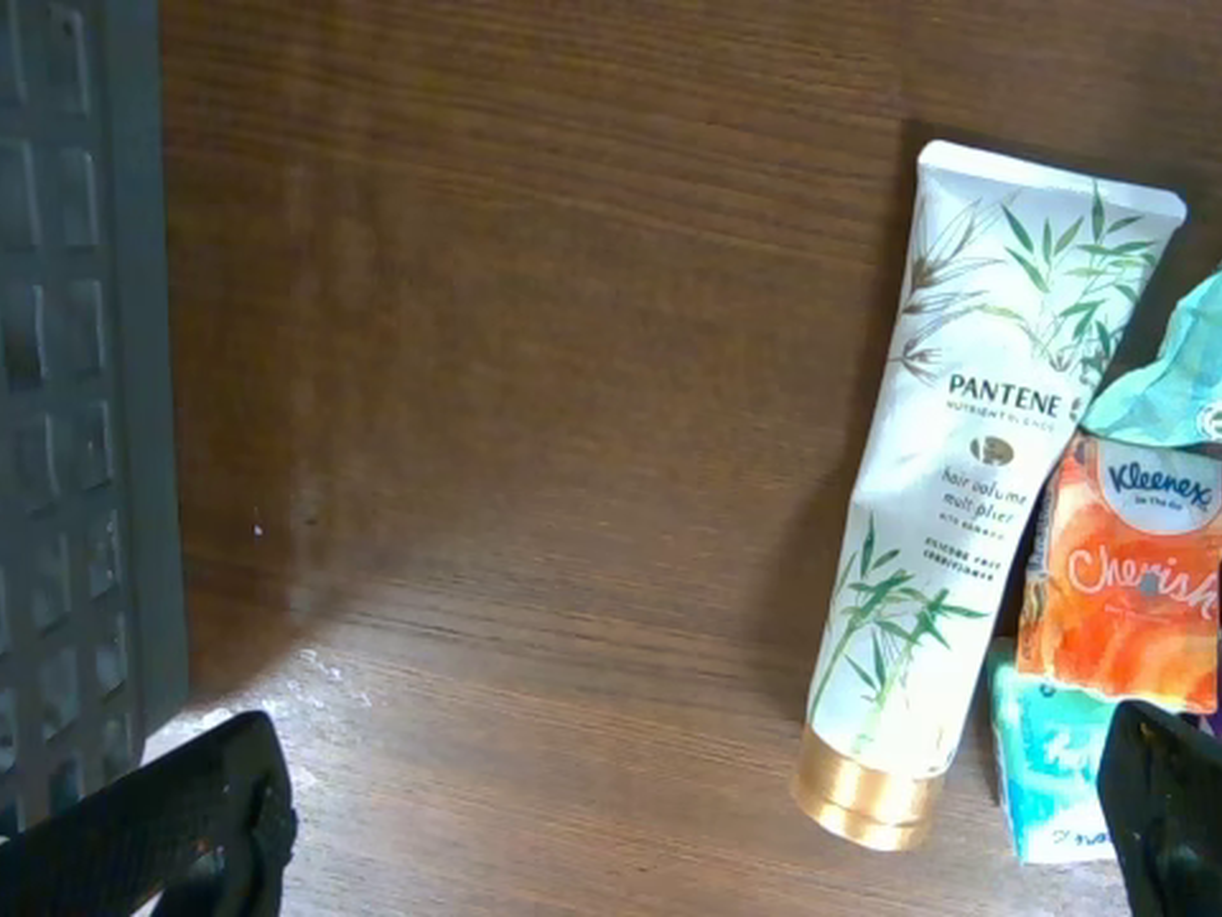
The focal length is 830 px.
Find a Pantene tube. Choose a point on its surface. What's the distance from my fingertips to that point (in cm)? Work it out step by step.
Where the fingertips would meet: pixel (691, 753), depth ≈ 9.5 cm
Pantene tube: pixel (1039, 240), depth ≈ 23.4 cm
Ahead = object depth - fingertip depth = 23.4 - 9.5 = 13.9 cm
Right of the fingertips ≈ 9.8 cm
Down from the fingertips ≈ -9.6 cm
Total distance = sqrt(ahead^2 + right^2 + down^2) = sqrt(13.9^2 + 9.8^2 + (-9.6)^2) = 19.5 cm
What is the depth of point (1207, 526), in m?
0.236
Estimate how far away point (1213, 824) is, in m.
0.076
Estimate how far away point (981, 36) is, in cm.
24.2
